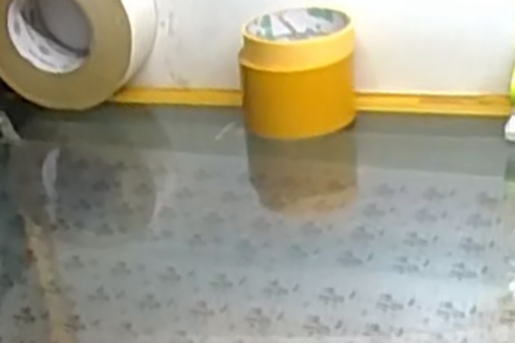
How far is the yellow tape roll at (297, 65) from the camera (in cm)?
74.7
